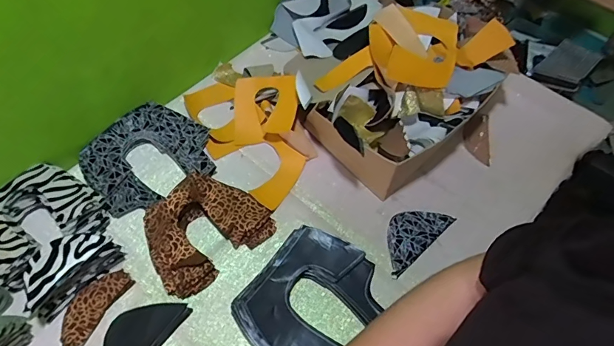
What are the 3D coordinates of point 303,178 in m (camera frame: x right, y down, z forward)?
(-0.007, 0.009, 0.697)

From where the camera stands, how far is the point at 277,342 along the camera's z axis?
540 millimetres

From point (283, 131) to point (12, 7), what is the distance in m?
0.40

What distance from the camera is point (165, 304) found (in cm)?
57.0

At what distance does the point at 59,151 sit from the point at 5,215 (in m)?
0.12

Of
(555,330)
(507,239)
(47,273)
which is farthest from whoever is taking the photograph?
(47,273)

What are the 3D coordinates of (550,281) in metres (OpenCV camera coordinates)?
(0.147, 0.066, 0.260)

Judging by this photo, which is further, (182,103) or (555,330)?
(182,103)

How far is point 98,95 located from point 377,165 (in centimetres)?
44.4

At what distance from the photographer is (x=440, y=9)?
754mm

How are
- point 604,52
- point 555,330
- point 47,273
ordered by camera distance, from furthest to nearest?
1. point 604,52
2. point 47,273
3. point 555,330

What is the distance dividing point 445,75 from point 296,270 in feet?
1.28

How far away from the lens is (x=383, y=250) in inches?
25.43

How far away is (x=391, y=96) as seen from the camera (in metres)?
0.68

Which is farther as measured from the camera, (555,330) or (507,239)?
(507,239)

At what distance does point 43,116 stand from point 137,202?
0.18 metres

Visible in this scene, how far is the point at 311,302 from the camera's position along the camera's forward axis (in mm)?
600

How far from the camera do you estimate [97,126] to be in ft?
2.22

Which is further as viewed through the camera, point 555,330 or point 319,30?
point 319,30

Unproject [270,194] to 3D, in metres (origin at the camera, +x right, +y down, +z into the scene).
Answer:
(-0.060, 0.036, 0.691)

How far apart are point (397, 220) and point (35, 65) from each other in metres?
0.56

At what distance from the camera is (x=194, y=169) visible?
65.2 cm

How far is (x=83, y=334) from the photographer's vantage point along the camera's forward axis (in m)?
0.55
